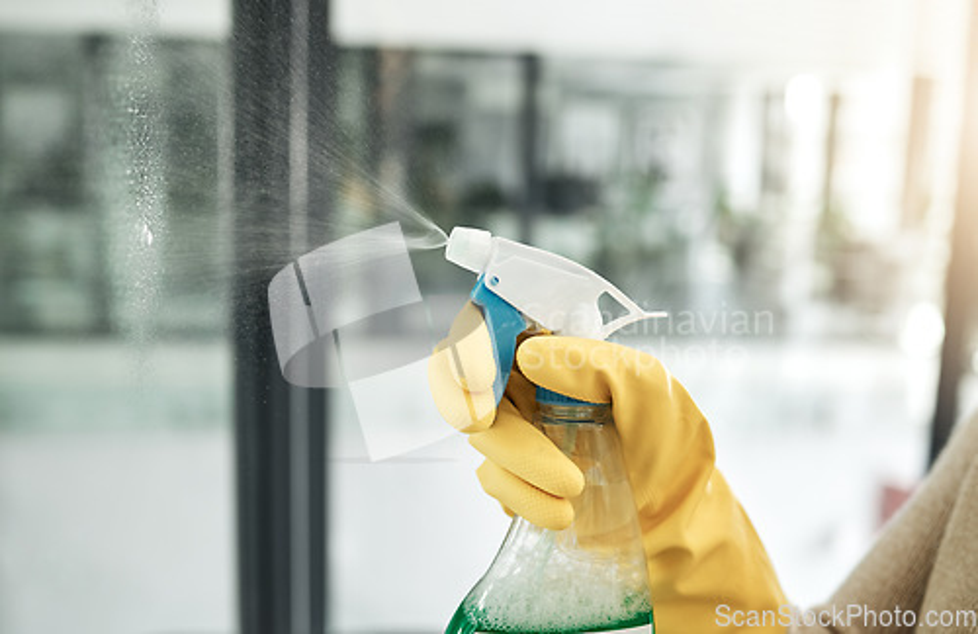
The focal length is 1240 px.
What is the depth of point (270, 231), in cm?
54.4
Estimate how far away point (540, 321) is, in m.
0.52
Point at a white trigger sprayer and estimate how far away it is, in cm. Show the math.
Position in the image: (534, 294)
Edge pixels: (444, 255), (664, 316)
Size in pixels = √((664 − 444)² + (316 − 255)²) = 228 px
Physical size ≈ 9.4 cm
Depth = focal length × physical size / size in pixels = 1240 × 9.4 / 228 = 51.1 cm
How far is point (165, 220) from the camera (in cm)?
54.4
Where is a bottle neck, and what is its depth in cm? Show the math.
Position in the image: (576, 413)
Edge pixels: (540, 413), (611, 413)
Size in pixels = 611 − 540 = 71 px
Physical size ≈ 3.0 cm
Depth = focal length × physical size / size in pixels = 1240 × 3.0 / 71 = 52.4 cm
